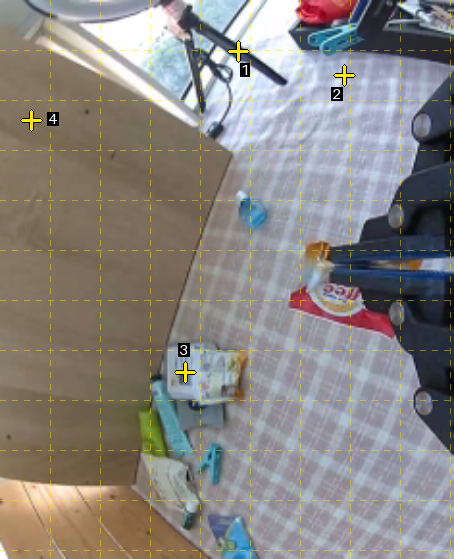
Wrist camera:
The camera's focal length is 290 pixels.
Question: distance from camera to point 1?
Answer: 32.3 cm.

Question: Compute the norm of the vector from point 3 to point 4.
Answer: I get 32.8 cm.

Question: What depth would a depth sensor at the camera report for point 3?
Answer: I'd say 31.6 cm.

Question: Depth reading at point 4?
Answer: Point 4 sits about 22.4 cm away.

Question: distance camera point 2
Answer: The camera is 29.5 cm from point 2.

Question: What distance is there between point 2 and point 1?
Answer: Close to 15.6 cm.

